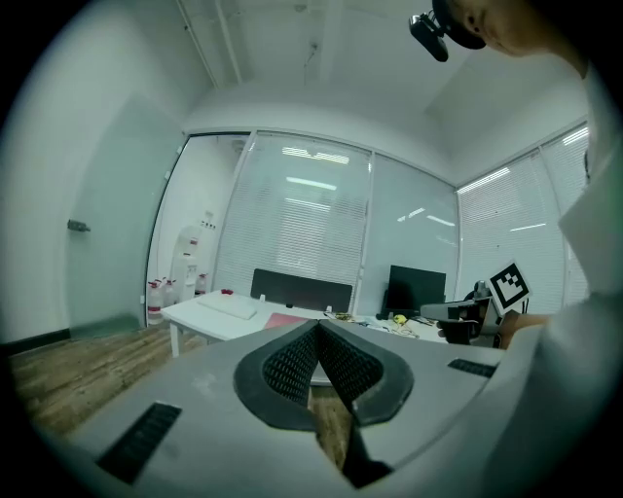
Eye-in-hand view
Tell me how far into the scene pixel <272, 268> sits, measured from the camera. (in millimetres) 1129 mm
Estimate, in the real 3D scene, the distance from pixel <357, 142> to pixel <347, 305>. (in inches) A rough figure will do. 62 in
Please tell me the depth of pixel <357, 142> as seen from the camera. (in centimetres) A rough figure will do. 128 cm
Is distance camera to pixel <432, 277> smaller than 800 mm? no
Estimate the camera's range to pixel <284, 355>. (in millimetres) 68 mm
